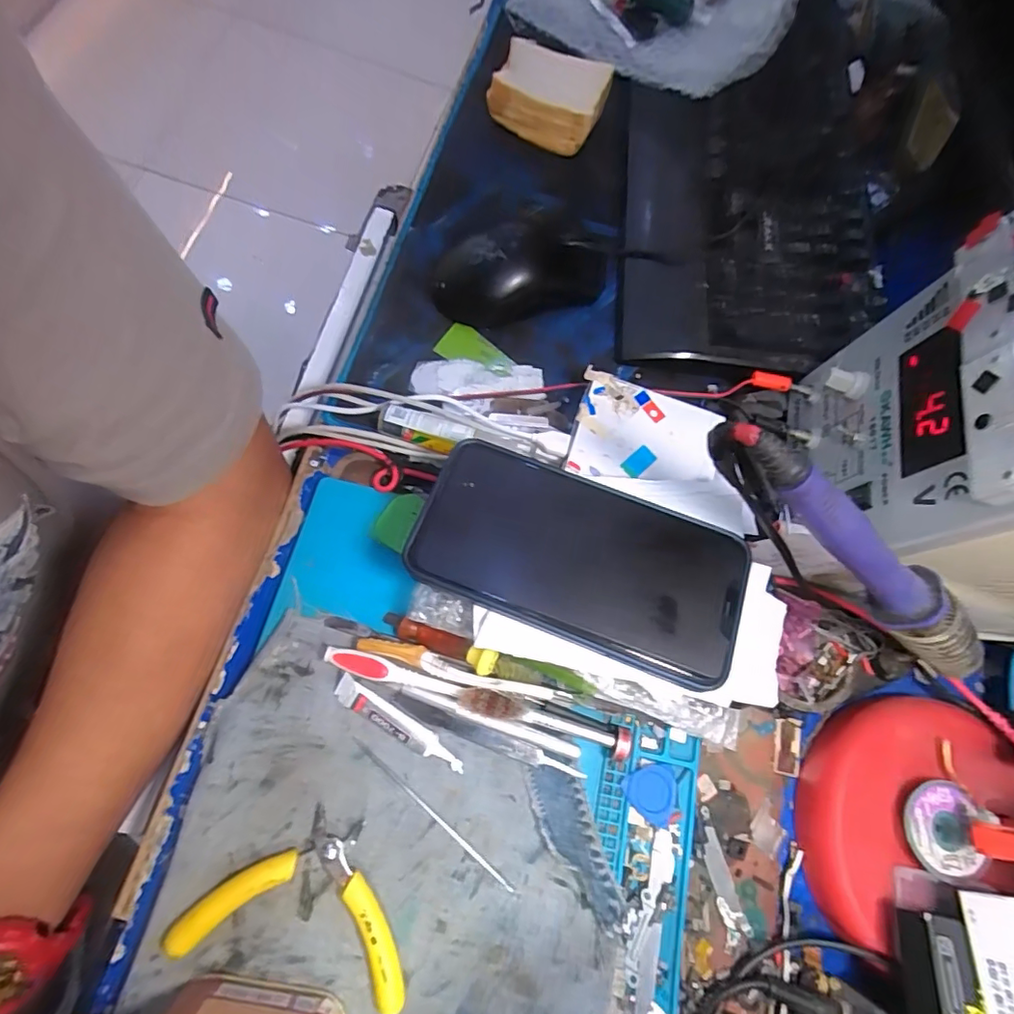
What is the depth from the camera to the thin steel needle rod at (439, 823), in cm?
27.0
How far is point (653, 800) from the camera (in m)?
0.284
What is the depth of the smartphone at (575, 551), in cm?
25.9
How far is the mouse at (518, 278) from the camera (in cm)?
37.2
